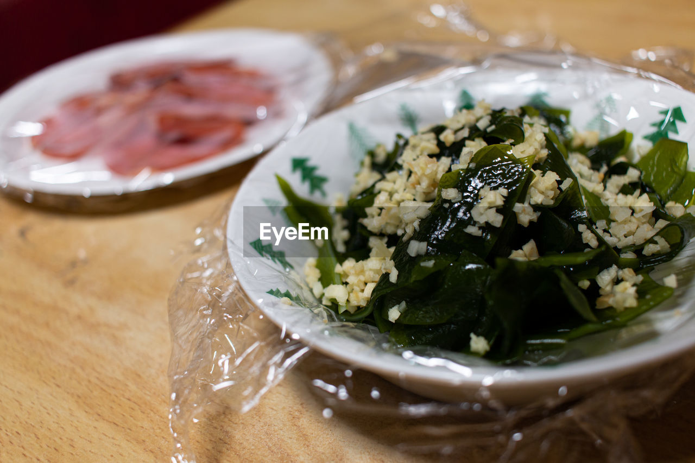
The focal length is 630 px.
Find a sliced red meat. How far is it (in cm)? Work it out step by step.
Position in the image: (159, 114)
Endpoints: (34, 141), (273, 92)
Span in pixels = √((273 - 34)² + (141 - 92)²) = 244 px
Actual span ≈ 16.2 cm
Depth = focal length · actual span / span in pixels = 630 · 16.2 / 244 = 41.8 cm
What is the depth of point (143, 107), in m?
0.426
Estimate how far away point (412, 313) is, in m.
0.225
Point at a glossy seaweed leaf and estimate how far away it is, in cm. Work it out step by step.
Position in the image: (603, 316)
Endpoints: (526, 348), (671, 289)
Span in pixels = √((671 - 526)² + (348 - 289)²) = 157 px
Actual span ≈ 5.3 cm
Depth = focal length · actual span / span in pixels = 630 · 5.3 / 157 = 21.3 cm
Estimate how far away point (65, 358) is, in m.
0.284
